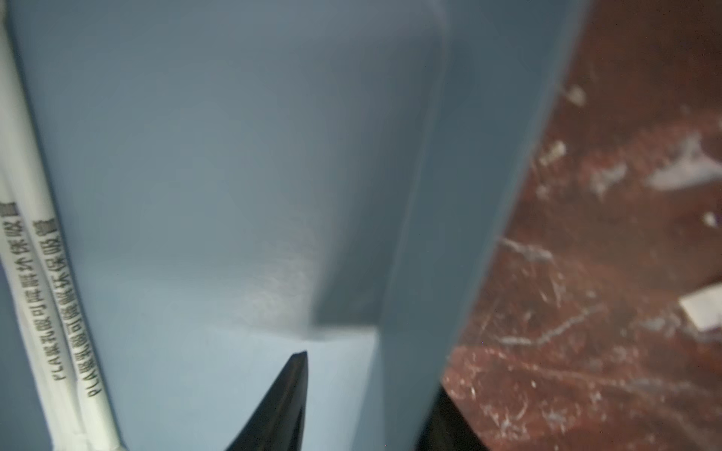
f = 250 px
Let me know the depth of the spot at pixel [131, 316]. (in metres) Approx. 0.112 m.
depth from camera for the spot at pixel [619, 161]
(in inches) Approx. 3.0 in.
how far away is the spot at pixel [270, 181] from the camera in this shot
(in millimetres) Approx. 89 mm.
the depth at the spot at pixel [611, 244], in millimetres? Approx. 84 mm.
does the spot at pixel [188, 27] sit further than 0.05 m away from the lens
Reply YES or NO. YES.
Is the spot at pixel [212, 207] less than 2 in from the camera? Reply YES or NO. NO.
